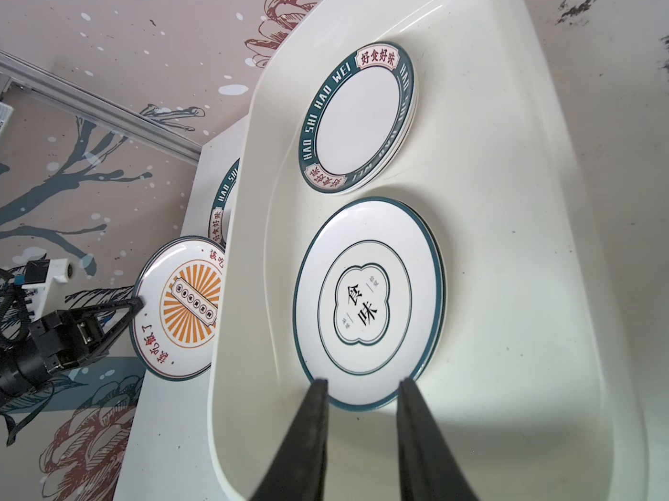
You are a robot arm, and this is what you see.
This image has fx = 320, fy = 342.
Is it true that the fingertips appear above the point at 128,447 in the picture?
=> yes
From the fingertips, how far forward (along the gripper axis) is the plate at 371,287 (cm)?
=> approx. 18.2 cm
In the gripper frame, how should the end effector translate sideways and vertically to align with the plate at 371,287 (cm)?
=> right 1.2 cm, down 11.3 cm
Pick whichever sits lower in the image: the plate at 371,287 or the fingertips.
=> the fingertips
